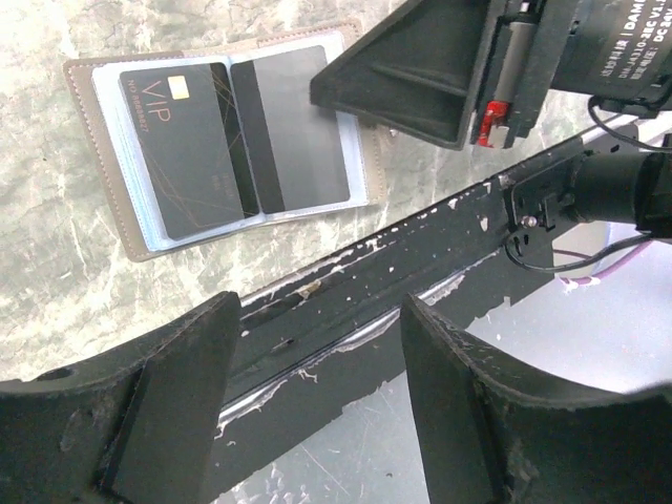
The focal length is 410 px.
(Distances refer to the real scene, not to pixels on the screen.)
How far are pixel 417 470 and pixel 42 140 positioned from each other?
14.44 inches

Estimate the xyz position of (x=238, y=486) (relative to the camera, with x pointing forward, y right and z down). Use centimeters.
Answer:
(27.8, -6.6, 15.8)

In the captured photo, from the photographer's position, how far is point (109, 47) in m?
0.207

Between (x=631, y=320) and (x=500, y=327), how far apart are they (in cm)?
24.8

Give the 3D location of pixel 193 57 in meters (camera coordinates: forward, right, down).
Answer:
(0.218, -0.076, -0.106)

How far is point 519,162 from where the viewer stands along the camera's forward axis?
365mm

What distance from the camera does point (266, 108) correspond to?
0.231 metres

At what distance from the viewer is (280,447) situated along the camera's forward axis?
287 mm

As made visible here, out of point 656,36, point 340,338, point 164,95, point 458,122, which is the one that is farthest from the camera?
point 340,338

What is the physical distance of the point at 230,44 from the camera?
234 millimetres

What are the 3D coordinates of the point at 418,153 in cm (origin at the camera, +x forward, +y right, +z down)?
(30.9, 6.3, -7.6)

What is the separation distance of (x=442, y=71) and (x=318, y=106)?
3.09 inches

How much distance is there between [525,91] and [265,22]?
0.534ft

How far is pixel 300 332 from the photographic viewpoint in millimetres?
286

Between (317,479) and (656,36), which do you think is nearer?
(656,36)

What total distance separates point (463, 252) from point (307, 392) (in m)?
0.171

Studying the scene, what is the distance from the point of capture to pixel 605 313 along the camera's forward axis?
0.473 metres

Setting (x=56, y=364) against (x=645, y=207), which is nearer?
(x=56, y=364)

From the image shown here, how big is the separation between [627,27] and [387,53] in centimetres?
8.7

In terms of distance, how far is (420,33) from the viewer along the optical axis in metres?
0.169

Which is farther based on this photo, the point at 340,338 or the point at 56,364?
the point at 340,338

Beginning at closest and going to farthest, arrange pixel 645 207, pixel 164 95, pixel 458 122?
pixel 458 122 < pixel 164 95 < pixel 645 207

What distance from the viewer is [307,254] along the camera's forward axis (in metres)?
0.279
